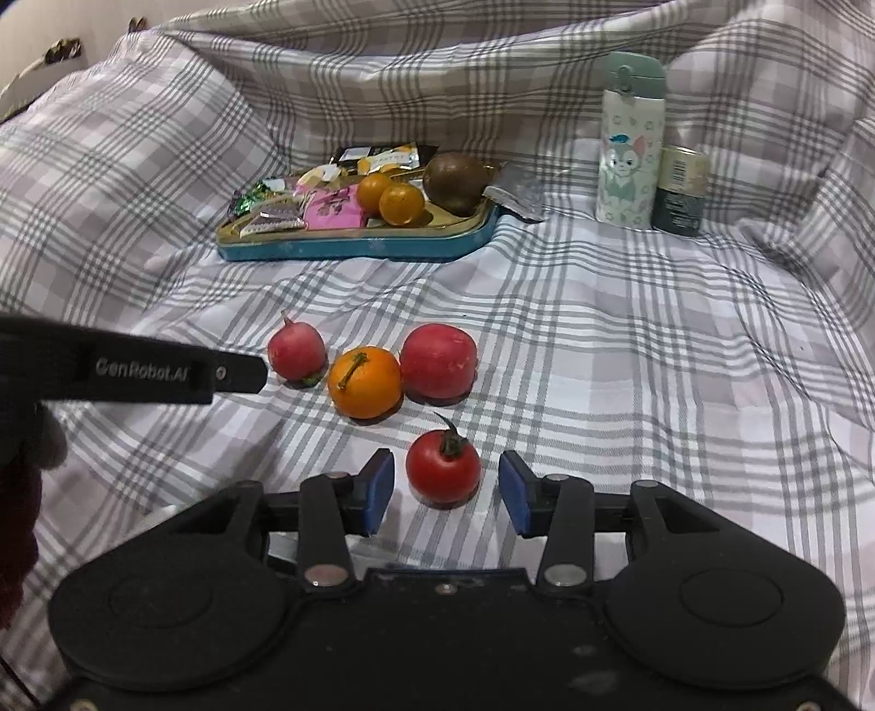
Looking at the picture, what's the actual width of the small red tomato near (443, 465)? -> About 0.037 metres across.
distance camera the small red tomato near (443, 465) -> Depth: 0.170 metres.
